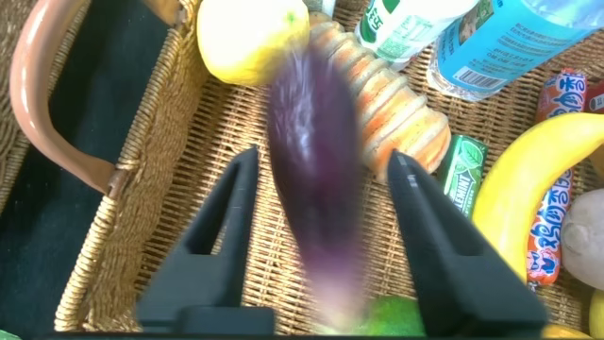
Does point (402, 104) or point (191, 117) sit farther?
point (191, 117)

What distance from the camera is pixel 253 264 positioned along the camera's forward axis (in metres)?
0.232

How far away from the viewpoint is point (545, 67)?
10.28 inches

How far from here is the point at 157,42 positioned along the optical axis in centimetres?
26.2

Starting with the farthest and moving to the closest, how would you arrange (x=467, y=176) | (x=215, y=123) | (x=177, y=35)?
(x=215, y=123)
(x=467, y=176)
(x=177, y=35)

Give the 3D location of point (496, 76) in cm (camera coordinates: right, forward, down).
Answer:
(13.5, 20.8, -6.6)

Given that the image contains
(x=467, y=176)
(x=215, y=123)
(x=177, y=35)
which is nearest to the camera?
(x=177, y=35)

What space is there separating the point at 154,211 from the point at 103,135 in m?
0.087

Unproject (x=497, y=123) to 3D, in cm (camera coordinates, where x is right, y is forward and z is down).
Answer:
(16.5, 25.3, -4.1)

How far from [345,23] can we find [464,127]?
0.130 meters

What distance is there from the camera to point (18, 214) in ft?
0.755

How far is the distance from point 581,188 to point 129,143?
1.063 ft

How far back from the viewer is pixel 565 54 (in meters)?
0.258

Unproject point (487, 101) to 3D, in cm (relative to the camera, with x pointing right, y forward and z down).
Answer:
(15.8, 25.6, -6.0)

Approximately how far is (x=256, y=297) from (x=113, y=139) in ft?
0.553

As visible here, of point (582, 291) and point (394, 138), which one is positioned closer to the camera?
point (394, 138)

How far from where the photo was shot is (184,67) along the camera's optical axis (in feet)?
0.660

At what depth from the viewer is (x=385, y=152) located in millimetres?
211

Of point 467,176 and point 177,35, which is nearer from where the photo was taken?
point 177,35

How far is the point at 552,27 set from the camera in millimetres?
158

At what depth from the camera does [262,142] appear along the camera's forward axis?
243mm

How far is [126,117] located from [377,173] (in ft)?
0.671

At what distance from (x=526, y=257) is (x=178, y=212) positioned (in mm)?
248
